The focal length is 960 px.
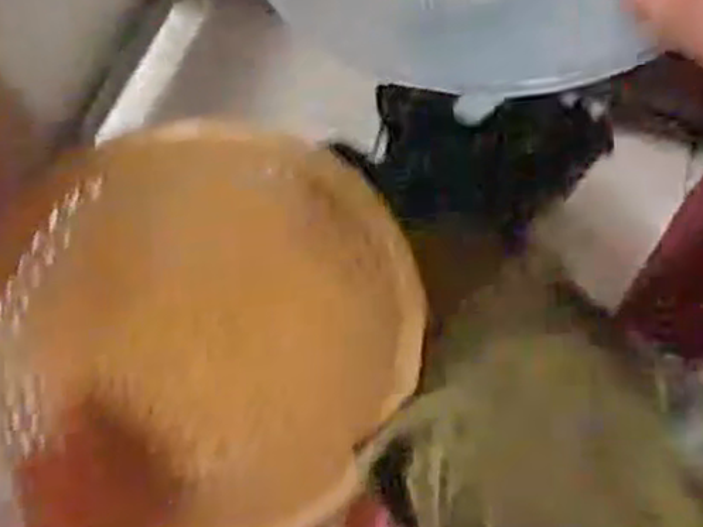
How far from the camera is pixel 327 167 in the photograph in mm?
739

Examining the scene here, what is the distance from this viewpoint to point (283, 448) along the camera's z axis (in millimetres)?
729

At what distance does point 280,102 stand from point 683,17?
0.490 metres

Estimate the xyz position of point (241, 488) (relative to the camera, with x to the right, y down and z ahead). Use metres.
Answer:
(-0.082, 0.166, 0.712)

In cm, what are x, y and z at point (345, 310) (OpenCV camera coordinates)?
(-0.5, 3.6, 74.7)

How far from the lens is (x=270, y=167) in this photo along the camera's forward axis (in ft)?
2.406

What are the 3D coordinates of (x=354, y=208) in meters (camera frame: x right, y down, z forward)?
(0.002, -0.043, 0.744)

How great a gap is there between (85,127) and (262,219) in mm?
166

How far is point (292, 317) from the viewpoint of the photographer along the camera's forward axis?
2.436 ft

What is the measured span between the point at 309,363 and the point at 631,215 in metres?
0.375

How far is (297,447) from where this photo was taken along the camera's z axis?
73.1 cm

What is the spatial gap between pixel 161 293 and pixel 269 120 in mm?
155

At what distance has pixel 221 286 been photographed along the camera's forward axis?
735 millimetres

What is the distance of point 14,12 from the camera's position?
0.650 m

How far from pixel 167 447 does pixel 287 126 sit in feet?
0.844

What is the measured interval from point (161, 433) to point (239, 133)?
233 millimetres

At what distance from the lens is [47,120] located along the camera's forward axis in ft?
2.344

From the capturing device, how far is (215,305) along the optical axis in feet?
2.407
